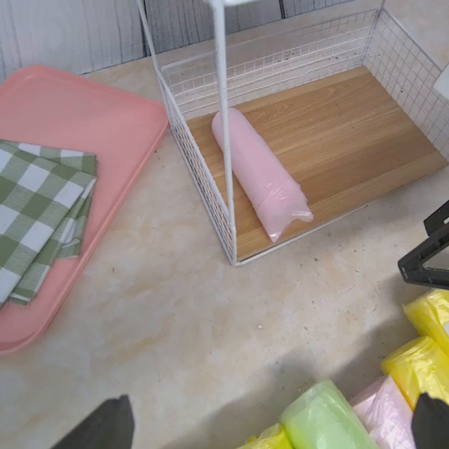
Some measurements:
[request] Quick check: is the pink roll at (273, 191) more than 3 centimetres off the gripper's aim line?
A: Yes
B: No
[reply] B
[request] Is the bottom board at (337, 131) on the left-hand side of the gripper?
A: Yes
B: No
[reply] B
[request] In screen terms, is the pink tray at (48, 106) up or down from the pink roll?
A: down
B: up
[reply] B
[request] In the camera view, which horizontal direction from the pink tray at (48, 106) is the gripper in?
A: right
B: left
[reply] A
